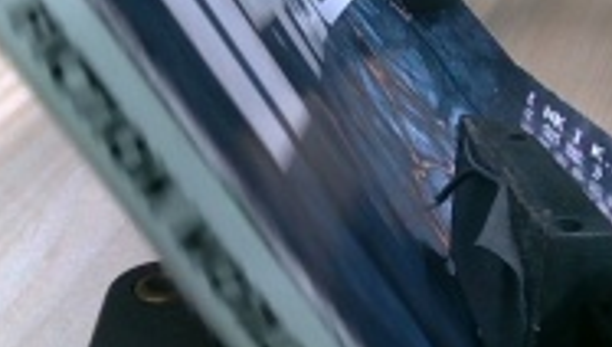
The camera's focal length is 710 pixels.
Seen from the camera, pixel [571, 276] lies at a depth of 7.2 cm.
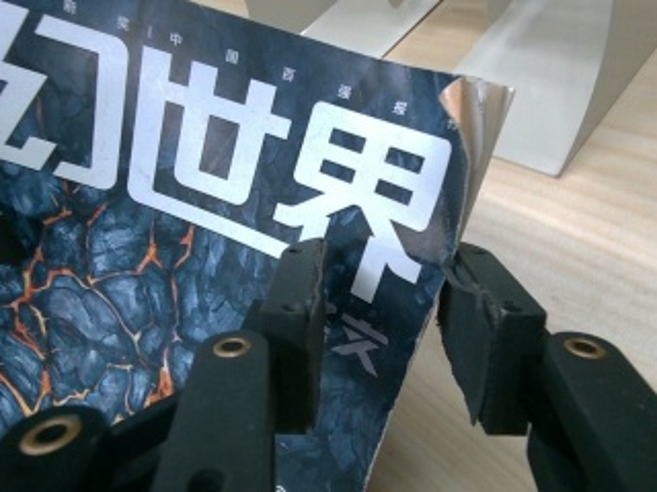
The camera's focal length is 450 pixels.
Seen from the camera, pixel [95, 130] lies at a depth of 11.4 cm.
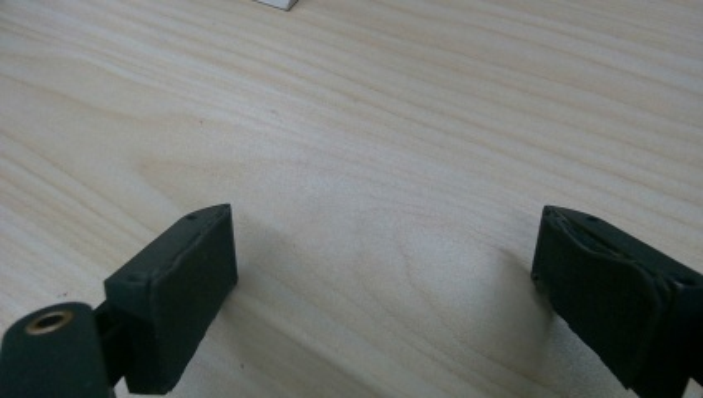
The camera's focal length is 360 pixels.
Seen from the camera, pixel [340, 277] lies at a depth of 10.2 cm.
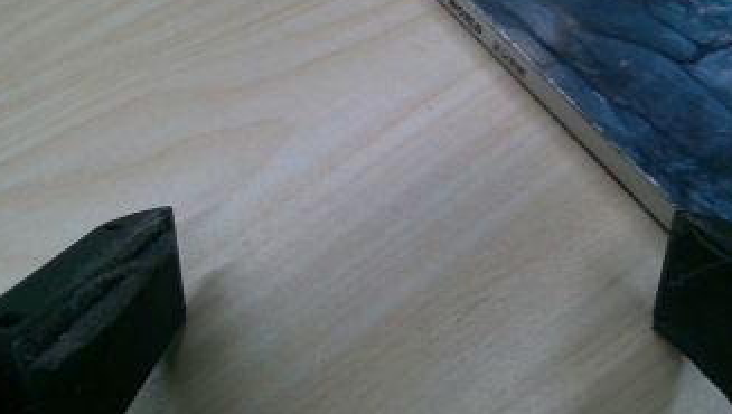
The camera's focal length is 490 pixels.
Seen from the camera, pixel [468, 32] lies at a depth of 12.7 cm.
